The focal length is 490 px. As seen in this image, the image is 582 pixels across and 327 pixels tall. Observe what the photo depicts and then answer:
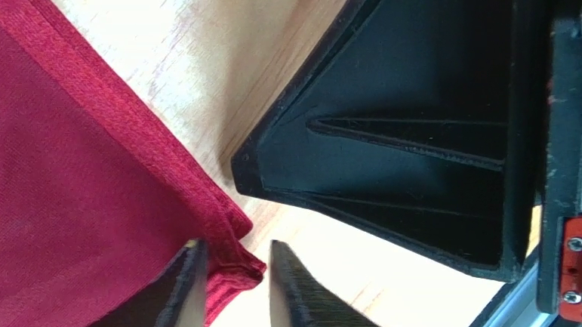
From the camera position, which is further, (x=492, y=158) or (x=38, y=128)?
(x=38, y=128)

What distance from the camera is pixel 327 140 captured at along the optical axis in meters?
0.12

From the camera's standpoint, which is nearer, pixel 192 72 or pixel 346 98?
pixel 346 98

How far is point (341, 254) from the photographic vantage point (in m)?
0.18

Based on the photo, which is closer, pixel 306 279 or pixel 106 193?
pixel 306 279

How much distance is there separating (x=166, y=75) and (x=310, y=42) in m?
0.04

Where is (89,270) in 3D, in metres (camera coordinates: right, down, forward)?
(-0.059, 0.031, 0.136)

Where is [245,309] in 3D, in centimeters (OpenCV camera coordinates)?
(-1.6, 5.1, 16.9)

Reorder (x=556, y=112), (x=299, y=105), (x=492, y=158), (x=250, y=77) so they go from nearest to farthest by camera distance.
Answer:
(x=556, y=112) → (x=492, y=158) → (x=299, y=105) → (x=250, y=77)

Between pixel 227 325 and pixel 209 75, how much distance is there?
8.6 centimetres

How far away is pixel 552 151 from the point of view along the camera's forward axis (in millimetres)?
74

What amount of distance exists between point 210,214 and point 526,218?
8.6 cm

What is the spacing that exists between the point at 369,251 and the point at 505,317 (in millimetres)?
99

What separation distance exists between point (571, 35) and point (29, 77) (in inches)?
4.41

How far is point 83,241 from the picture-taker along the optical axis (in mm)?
134

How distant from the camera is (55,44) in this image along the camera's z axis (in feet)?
0.37

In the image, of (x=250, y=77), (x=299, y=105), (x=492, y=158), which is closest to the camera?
(x=492, y=158)

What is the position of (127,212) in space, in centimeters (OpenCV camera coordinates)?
(-4.8, 1.4, 13.7)

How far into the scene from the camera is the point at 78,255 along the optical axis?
0.439ft

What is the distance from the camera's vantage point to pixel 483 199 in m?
0.10

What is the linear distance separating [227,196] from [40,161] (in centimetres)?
5.4

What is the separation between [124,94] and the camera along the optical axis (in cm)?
12.5

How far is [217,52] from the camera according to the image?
138 mm
